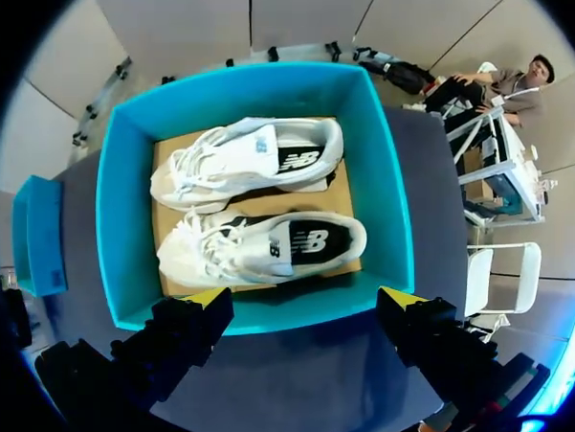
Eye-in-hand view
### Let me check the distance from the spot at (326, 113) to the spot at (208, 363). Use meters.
0.519 m

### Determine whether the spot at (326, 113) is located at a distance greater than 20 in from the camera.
no

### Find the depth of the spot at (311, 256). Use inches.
10.6 in

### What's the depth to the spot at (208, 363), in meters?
0.289 m

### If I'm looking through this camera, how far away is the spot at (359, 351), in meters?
0.308 m

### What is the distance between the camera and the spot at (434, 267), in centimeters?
33.4 cm

